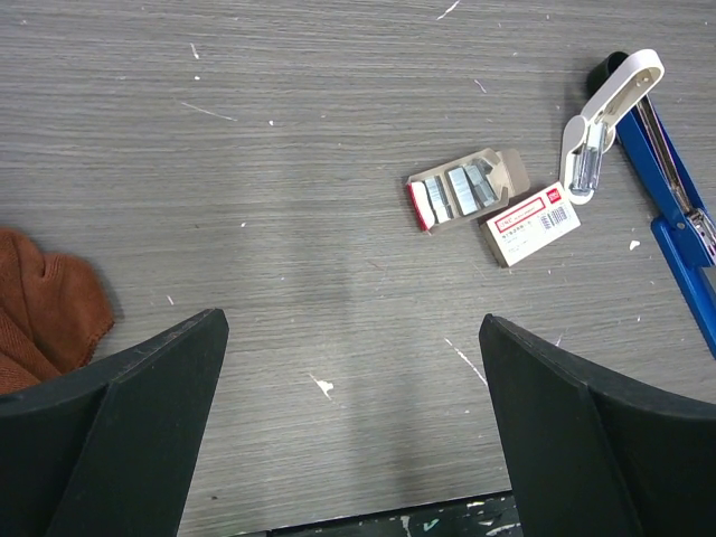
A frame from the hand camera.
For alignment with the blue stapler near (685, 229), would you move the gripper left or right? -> Right
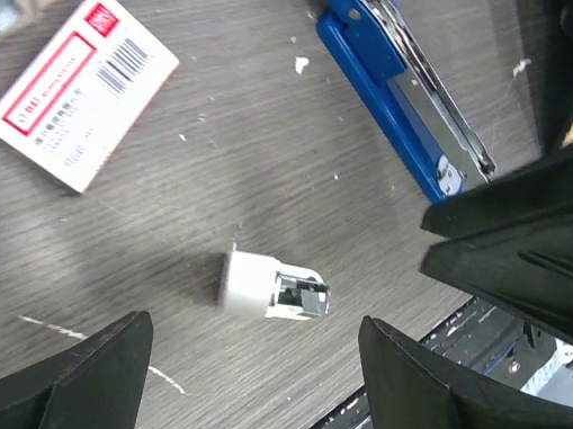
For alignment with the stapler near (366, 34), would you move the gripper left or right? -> Right
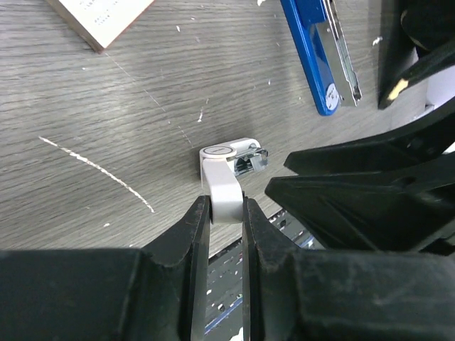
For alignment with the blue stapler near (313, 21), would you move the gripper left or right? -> Right
